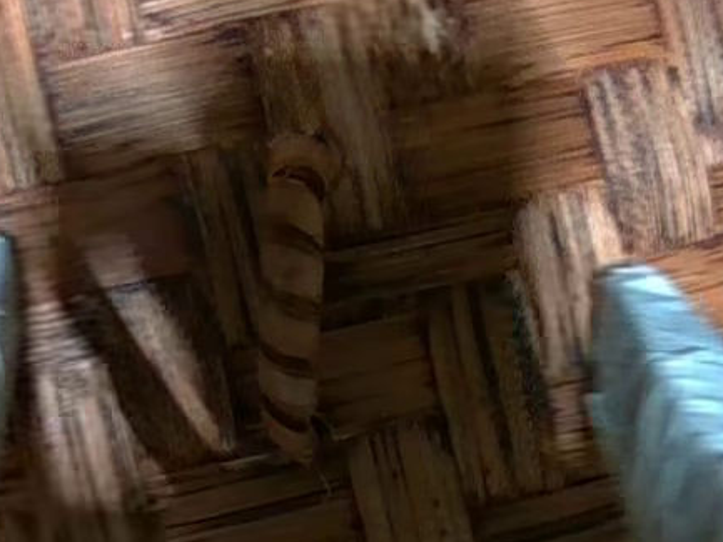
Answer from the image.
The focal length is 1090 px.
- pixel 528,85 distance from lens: 0.14 metres
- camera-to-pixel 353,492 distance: 0.13 metres
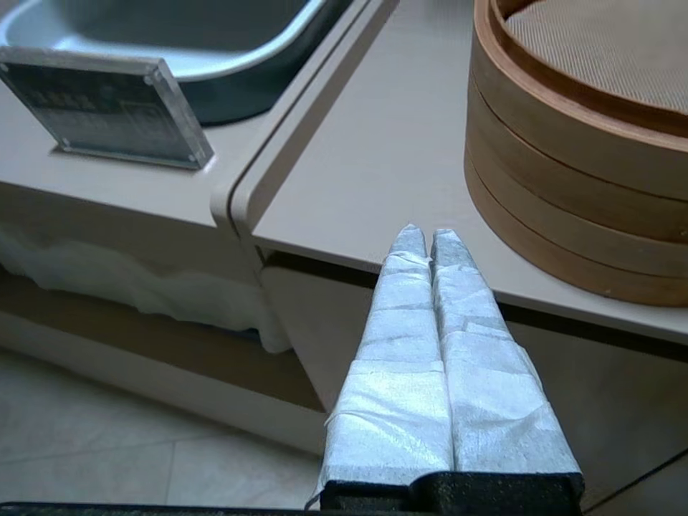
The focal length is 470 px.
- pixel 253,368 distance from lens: 0.82 metres
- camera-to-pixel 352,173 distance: 0.38 metres
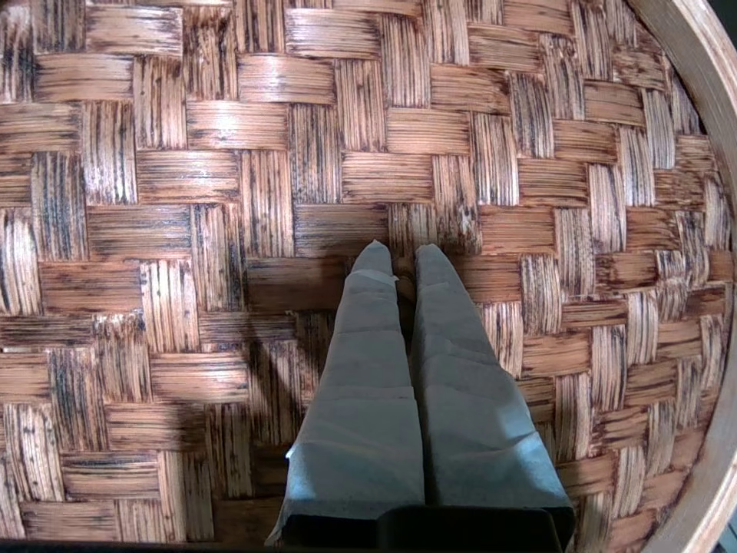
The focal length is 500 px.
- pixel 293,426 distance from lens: 0.15 metres
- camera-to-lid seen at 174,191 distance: 0.14 metres
